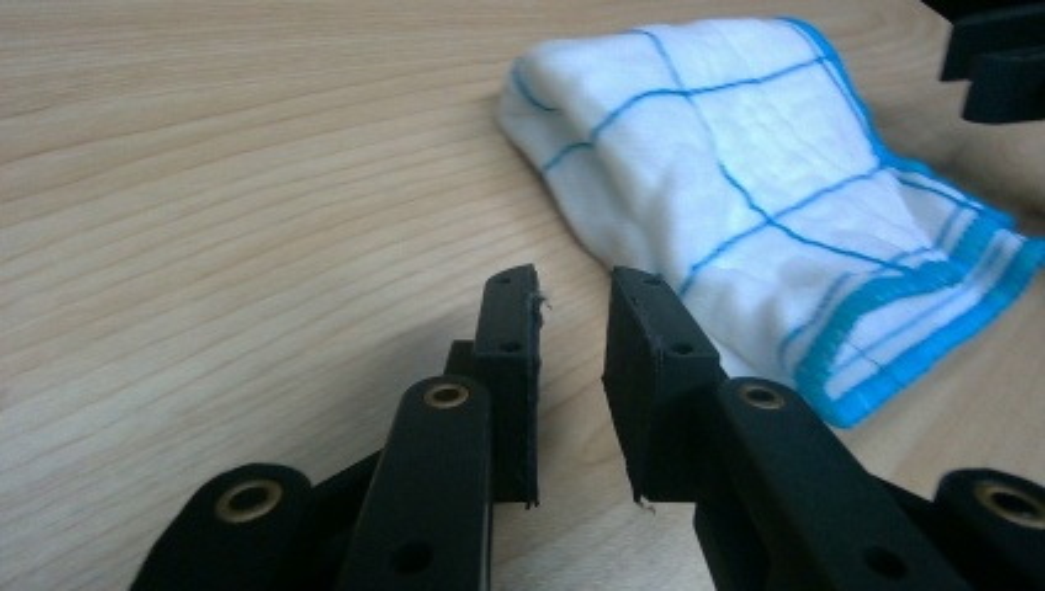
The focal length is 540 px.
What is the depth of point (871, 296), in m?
0.12
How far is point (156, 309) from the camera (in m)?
0.11
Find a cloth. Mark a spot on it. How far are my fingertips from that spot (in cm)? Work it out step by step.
Where the fingertips would meet: at (568, 331), depth ≈ 11.4 cm
Cloth: at (691, 129), depth ≈ 15.1 cm
Ahead = object depth − fingertip depth = 15.1 − 11.4 = 3.7 cm
Right of the fingertips ≈ 3.8 cm
Down from the fingertips ≈ -5.5 cm
Straight-line distance = √(ahead² + right² + down²) = √(3.7² + 3.8² + (-5.5)²) = 7.6 cm
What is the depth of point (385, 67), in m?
0.17
